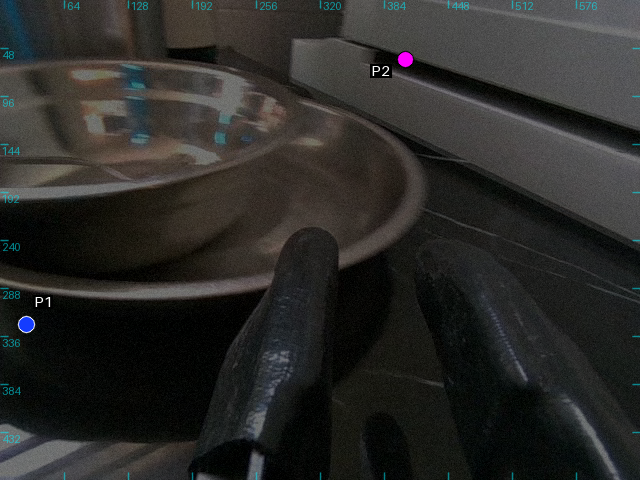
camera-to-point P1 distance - 0.13m
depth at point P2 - 0.40m
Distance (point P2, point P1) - 0.38m
